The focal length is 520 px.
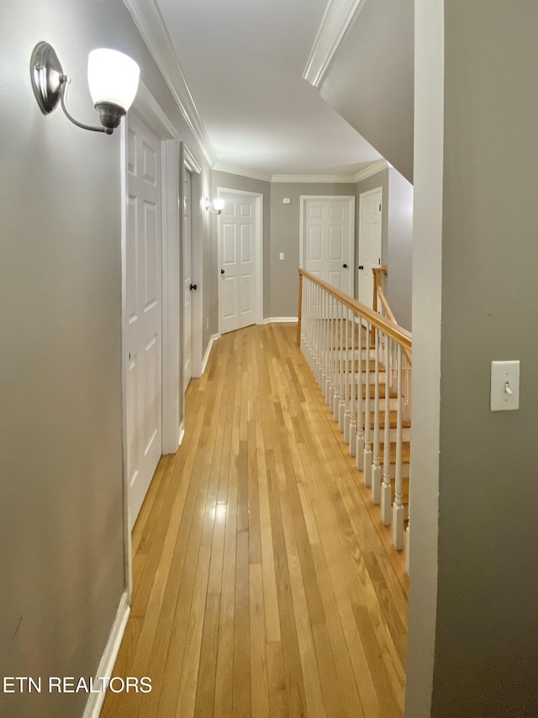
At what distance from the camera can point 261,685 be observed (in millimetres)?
1645

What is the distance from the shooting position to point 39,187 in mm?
1104

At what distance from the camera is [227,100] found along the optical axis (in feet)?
13.0

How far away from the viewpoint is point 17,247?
0.99 meters

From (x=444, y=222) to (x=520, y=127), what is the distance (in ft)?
0.78

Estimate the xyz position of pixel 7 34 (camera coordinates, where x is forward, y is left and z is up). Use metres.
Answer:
(0.93, 0.47, 0.59)

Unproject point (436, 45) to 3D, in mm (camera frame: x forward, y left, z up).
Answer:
(1018, -329, 615)

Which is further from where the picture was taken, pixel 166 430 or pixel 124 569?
pixel 166 430

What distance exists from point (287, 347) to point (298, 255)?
91.7 inches

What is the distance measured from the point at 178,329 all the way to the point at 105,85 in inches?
86.9

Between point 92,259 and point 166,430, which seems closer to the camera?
point 92,259

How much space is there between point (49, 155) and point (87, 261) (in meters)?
0.35

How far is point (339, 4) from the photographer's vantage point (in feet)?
7.59

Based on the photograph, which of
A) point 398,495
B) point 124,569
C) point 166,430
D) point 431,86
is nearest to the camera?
point 431,86

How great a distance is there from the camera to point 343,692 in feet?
5.32

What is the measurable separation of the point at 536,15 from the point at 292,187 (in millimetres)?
7397

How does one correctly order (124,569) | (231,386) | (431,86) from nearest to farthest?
(431,86), (124,569), (231,386)

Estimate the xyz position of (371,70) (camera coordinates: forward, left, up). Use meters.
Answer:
(2.27, -0.45, 1.27)

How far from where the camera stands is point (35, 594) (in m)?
1.10

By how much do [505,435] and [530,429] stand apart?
57 millimetres

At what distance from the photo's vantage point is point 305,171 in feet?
25.2

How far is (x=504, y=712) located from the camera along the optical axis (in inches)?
45.8

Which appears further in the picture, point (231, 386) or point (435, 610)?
point (231, 386)
